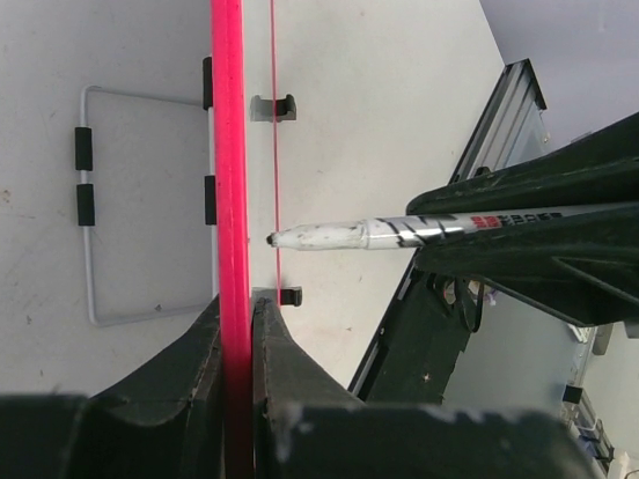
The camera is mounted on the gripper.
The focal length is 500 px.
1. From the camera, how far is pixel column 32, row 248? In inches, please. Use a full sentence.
Seen from the camera, pixel column 32, row 248 lies at a depth of 11.0 in.
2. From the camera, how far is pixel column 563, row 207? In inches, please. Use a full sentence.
Seen from the camera, pixel column 563, row 207 lies at a depth of 6.5 in.
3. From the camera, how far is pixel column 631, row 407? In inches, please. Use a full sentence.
Seen from the camera, pixel column 631, row 407 lies at a depth of 86.6 in.
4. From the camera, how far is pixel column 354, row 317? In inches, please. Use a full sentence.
Seen from the camera, pixel column 354, row 317 lies at a depth of 19.7 in.
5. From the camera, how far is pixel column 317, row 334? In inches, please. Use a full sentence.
Seen from the camera, pixel column 317, row 334 lies at a depth of 18.2 in.
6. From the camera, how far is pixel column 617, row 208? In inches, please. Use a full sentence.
Seen from the camera, pixel column 617, row 208 lies at a depth of 6.5 in.
